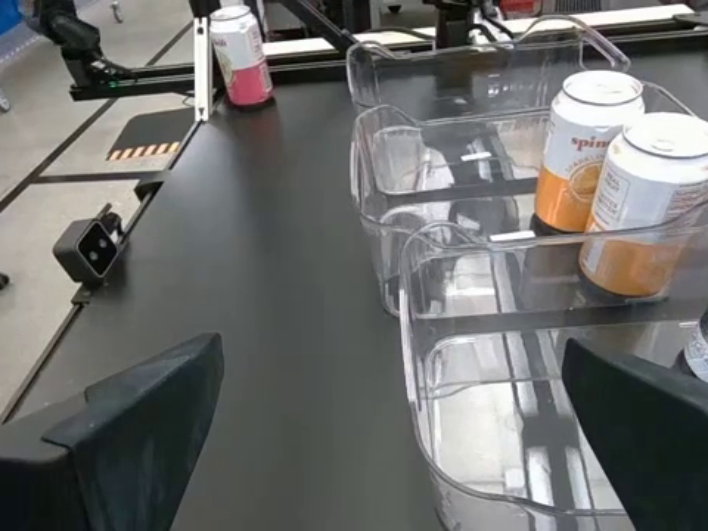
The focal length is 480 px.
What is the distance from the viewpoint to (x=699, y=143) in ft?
0.96

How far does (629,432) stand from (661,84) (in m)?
0.68

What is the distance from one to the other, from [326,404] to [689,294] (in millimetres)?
285

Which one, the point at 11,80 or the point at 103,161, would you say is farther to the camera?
the point at 11,80

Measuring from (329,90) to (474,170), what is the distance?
310mm

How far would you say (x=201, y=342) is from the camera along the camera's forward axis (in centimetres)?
9.7

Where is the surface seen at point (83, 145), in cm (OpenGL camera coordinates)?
(-148.6, 65.9, -260.0)

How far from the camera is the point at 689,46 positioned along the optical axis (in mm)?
677

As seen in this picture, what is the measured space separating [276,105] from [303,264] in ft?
1.18

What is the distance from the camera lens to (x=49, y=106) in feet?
10.13

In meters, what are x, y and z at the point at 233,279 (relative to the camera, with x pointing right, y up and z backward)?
(-0.111, -0.013, -0.442)

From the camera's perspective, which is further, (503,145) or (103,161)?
(103,161)

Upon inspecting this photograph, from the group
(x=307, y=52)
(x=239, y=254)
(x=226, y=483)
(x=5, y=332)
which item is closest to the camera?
(x=226, y=483)

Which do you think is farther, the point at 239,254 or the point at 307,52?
the point at 307,52

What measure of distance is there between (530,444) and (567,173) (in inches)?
8.36

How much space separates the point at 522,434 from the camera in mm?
301

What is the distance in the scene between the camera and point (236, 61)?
26.52 inches

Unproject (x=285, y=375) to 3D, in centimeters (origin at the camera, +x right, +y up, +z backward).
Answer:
(-5.1, -8.2, -35.7)

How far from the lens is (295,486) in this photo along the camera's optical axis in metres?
0.30

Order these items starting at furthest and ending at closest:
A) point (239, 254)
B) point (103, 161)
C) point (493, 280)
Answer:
point (103, 161) > point (239, 254) > point (493, 280)

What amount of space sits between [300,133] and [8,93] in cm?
379.6

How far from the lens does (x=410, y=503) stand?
0.28 metres

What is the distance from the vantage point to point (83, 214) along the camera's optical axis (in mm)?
2084
